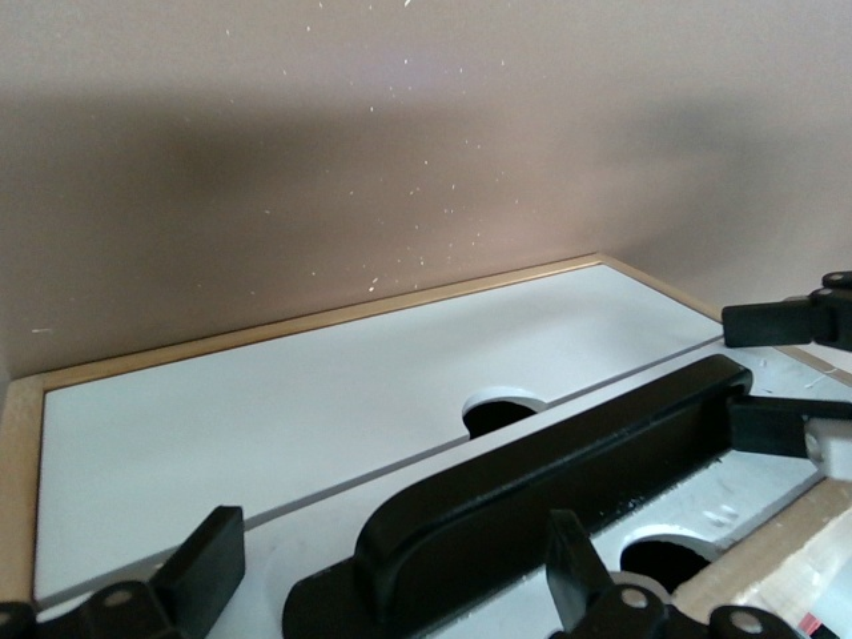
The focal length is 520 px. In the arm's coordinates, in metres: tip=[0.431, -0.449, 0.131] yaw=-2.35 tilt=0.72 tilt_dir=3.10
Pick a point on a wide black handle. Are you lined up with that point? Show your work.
Wide black handle: at (559, 466)
Spot straight below the gripper: (397, 520)
Error right in the image ≈ 0.046 m
Error up in the image ≈ 0.019 m
Image right, in the arm's axes = (cos(yaw), sin(yaw)) = (cos(-2.35), sin(-2.35)) = (-0.703, -0.711)
Image up, in the arm's axes = (-sin(yaw), cos(yaw)) = (0.711, -0.703)
Move = error right × image right + error up × image up = 0.046 × (-0.703, -0.711) + 0.019 × (0.711, -0.703) = (-0.019, -0.046) m
Target = tip + move = (0.431, -0.449) + (-0.019, -0.046) = (0.412, -0.495) m
Distance to move = √((-0.019)² + (-0.046)²) = 0.050 m
Lined up (within 0.02 m)? 0.050 ≥ 0.02, so no
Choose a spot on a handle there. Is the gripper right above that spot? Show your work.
Handle there: at (394, 586)
Spot straight below the gripper: (397, 520)
Error right in the image ≈ -0.014 m
Error up in the image ≈ 0.014 m (measured in the arm's xy plane; from this camera angle, the point appears below the landing spot)
Image right, in the arm's axes = (cos(yaw), sin(yaw)) = (cos(-2.35), sin(-2.35)) = (-0.703, -0.711)
Image up, in the arm's axes = (-sin(yaw), cos(yaw)) = (0.711, -0.703)
Move = error right × image right + error up × image up = -0.014 × (-0.703, -0.711) + 0.014 × (0.711, -0.703) = (0.020, 0.000) m
Target = tip + move = (0.431, -0.449) + (0.020, 0.000) = (0.451, -0.449) m
Distance to move = √(0.020² + 0.000²) = 0.02000 m
Lined up (within 0.02 m)? 0.02000 ≥ 0.02, so no
